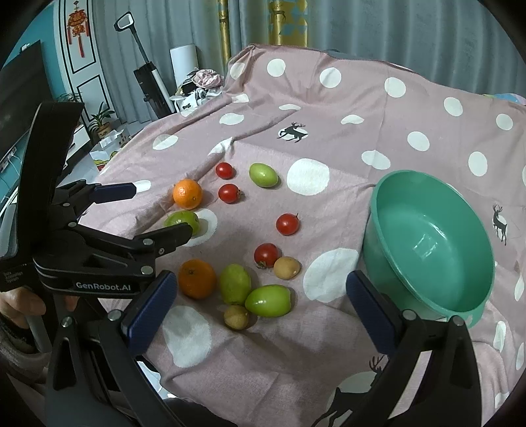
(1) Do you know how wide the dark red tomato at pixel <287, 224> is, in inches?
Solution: About 1.2in.
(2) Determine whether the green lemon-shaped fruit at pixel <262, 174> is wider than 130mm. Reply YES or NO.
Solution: NO
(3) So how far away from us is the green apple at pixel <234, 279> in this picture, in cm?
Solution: I'd say 20.4cm.
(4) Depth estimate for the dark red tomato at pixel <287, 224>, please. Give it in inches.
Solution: 10.3in from the camera.
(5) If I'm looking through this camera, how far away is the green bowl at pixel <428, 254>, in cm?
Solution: Looks like 23.1cm.
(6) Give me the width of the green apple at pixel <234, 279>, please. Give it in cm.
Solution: Maybe 3.4cm.
